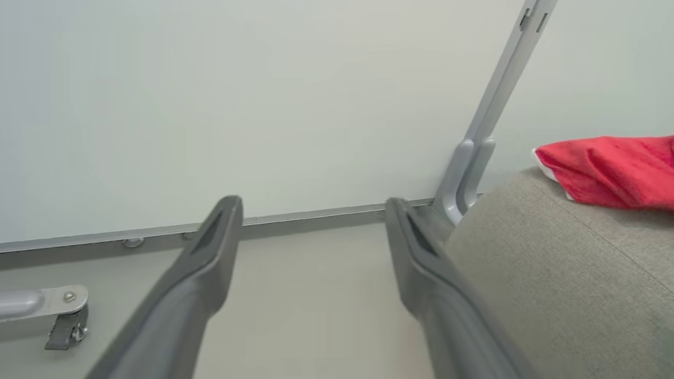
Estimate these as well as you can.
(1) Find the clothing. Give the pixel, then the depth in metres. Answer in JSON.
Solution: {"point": [637, 170], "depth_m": 0.407}
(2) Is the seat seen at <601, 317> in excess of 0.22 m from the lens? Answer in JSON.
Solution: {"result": true}
